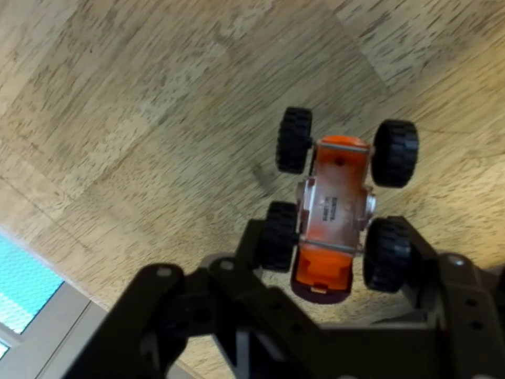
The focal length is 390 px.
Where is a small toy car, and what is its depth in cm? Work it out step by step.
Position in the image: (332, 209)
Edges: (327, 303), (348, 136)
Span in the image = √((348 - 327)² + (303 - 136)²) = 168 px
Actual span ≈ 6.6 cm
Distance = focal length · actual span / span in the image = 390 · 6.6 / 168 = 15.3 cm
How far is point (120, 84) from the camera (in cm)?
21.2
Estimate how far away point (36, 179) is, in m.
0.262
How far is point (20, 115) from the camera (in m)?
0.236
